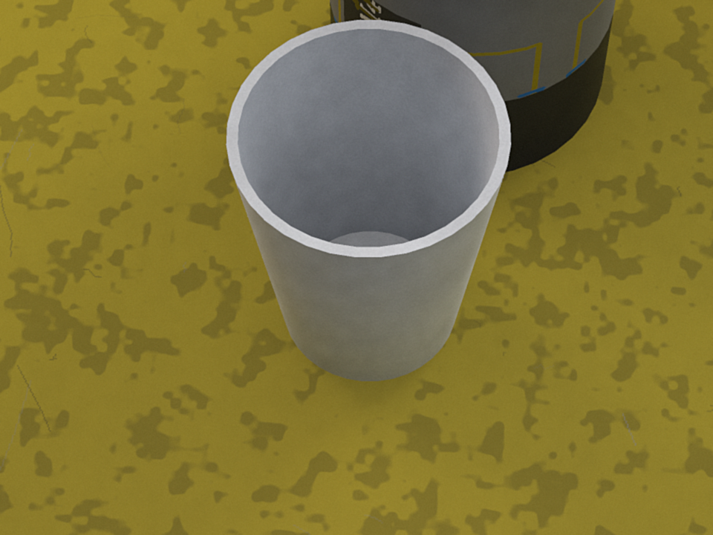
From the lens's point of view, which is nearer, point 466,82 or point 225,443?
point 466,82

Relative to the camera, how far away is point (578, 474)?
0.58 meters

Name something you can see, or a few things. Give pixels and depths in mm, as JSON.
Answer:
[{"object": "cup", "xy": [368, 177], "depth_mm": 601}]

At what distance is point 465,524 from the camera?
578mm

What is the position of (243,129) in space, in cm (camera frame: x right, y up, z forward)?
(-3.0, 3.7, 54.1)

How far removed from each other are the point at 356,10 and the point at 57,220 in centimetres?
11.7

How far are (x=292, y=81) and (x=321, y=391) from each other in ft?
0.32

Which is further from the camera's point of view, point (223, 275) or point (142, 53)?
point (142, 53)

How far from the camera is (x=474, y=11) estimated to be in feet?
1.84

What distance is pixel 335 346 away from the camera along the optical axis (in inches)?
22.79

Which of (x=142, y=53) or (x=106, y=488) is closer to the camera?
(x=106, y=488)

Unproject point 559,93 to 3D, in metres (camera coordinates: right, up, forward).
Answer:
(0.061, 0.052, 0.611)

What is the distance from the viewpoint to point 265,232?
0.53 metres

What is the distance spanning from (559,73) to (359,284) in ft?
0.36

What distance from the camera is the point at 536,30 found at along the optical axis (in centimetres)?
57.5

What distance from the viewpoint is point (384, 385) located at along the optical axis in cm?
60.0

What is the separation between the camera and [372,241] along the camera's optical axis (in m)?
0.62

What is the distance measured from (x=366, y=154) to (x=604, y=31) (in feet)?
0.27
